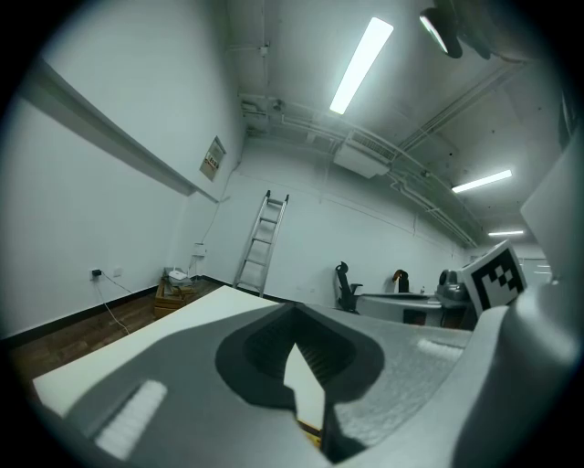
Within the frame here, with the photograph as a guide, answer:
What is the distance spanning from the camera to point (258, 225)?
214.6 centimetres

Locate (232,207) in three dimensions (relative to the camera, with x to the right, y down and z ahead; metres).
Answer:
(-1.023, -0.442, 2.176)

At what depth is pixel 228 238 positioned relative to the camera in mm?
2113

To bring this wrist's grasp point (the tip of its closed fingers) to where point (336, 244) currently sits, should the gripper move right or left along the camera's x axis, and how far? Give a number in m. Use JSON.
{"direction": "right", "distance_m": 0.739}

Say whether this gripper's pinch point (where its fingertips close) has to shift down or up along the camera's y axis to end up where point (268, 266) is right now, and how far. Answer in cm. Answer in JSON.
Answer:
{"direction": "down", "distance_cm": 45.8}

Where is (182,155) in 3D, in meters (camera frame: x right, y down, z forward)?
(-1.136, -0.793, 1.069)

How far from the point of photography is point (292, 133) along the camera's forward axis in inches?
87.50

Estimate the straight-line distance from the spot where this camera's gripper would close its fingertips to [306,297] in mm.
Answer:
2319

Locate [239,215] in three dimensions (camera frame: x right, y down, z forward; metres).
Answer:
(-0.887, -0.300, 2.177)

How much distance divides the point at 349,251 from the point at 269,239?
55.96 inches

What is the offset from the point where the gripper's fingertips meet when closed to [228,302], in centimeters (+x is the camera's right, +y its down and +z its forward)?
(-30.0, 25.7, 44.1)

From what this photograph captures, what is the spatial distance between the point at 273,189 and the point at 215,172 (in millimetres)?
963

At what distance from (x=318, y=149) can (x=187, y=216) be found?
97.59 inches

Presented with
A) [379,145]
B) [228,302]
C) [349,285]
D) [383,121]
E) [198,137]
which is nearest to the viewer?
[228,302]

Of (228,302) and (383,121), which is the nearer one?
(228,302)

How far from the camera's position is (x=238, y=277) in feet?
6.33

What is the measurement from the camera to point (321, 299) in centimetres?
221.0

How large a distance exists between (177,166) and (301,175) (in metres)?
1.90

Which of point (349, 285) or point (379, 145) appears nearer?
point (379, 145)

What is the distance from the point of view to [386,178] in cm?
253.7

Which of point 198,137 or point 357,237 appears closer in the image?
point 198,137

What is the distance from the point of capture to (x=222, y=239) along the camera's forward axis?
2.10 m

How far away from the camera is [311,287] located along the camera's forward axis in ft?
7.24

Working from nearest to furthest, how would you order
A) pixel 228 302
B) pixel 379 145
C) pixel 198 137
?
pixel 228 302 → pixel 198 137 → pixel 379 145

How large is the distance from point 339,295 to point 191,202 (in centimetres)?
273.5

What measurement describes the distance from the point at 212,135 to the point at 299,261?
222.7 cm

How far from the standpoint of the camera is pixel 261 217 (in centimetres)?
215.8
